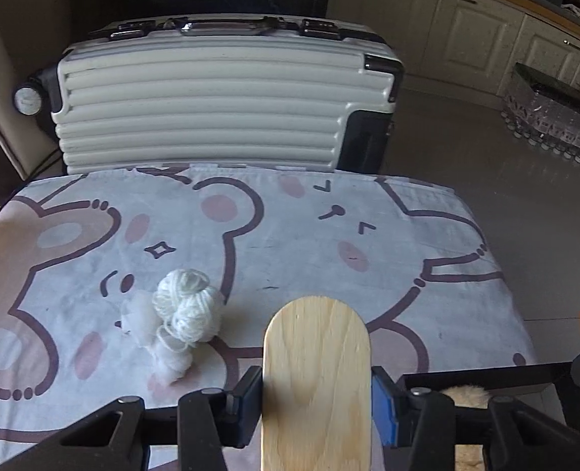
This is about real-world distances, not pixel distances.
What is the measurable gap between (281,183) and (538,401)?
0.414 metres

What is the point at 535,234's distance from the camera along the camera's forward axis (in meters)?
0.793

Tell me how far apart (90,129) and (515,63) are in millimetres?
1453

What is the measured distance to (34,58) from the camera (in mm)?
447

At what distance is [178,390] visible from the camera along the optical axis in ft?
0.986

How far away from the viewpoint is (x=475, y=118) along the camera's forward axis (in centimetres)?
123.4

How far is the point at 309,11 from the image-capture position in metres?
1.099

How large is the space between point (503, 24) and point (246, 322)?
4.602 feet

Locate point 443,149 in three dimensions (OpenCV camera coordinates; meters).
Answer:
(0.439, -0.260, 1.016)

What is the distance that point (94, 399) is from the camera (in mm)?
285

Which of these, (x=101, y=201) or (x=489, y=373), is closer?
(x=489, y=373)

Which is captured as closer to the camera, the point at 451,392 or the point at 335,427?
the point at 335,427

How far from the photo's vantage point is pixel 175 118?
0.477 m

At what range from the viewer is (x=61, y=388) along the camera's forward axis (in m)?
0.288

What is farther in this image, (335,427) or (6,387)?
(6,387)

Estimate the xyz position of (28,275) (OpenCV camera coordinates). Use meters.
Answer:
(-0.322, 0.037, 0.380)

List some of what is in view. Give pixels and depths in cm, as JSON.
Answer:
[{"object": "ribbed white suitcase", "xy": [227, 101], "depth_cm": 46.7}]

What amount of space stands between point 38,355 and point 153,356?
0.140 m
